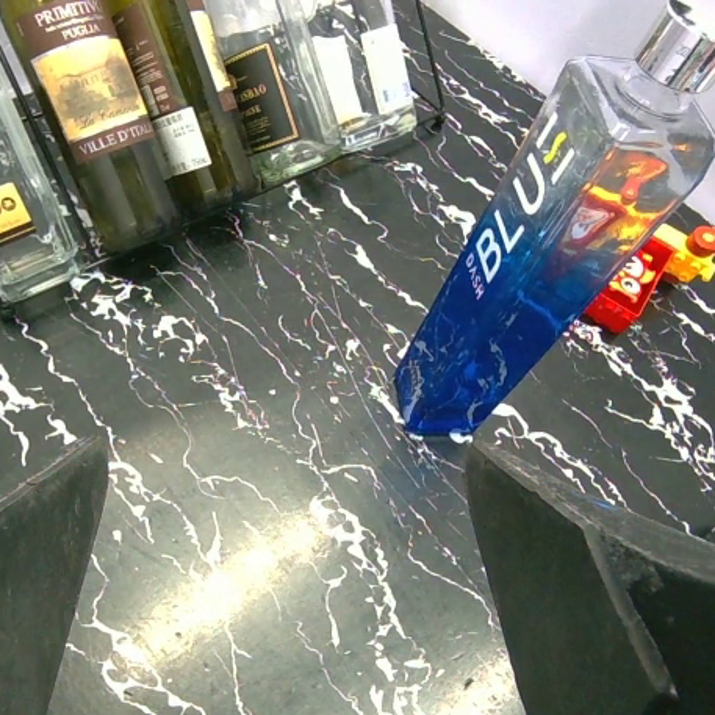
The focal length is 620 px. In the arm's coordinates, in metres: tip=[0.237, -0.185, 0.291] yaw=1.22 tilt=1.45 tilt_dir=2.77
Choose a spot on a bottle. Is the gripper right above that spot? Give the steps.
Bottle: pixel (620, 144)
Where the gripper would land: (217, 649)
Error right in the picture ~ 0.139 m
Error up in the picture ~ 0.154 m
Picture right, in the arm's axes = (cos(yaw), sin(yaw)) = (cos(1.22), sin(1.22)) = (0.344, 0.939)
Picture up, in the arm's axes = (-sin(yaw), cos(yaw)) = (-0.939, 0.344)
Move = error right * picture right + error up * picture up = 0.139 * (0.344, 0.939) + 0.154 * (-0.939, 0.344) = (-0.097, 0.183) m
Goal = tip + move = (0.237, -0.185) + (-0.097, 0.183) = (0.140, -0.002) m
Distance to move = sqrt((-0.097)**2 + 0.183**2) = 0.207 m
Lined up (within 0.02 m)? 0.207 >= 0.02, so no
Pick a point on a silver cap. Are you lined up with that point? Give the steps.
Silver cap: pixel (700, 35)
Where the gripper would land: (217, 649)
Error right in the picture ~ 0.148 m
Error up in the picture ~ 0.166 m
Picture right, in the arm's axes = (cos(yaw), sin(yaw)) = (cos(1.22), sin(1.22)) = (0.344, 0.939)
Picture up, in the arm's axes = (-sin(yaw), cos(yaw)) = (-0.939, 0.344)
Move = error right * picture right + error up * picture up = 0.148 * (0.344, 0.939) + 0.166 * (-0.939, 0.344) = (-0.105, 0.196) m
Goal = tip + move = (0.237, -0.185) + (-0.105, 0.196) = (0.132, 0.011) m
Distance to move = sqrt((-0.105)**2 + 0.196**2) = 0.222 m
Lined up (within 0.02 m)? 0.222 >= 0.02, so no
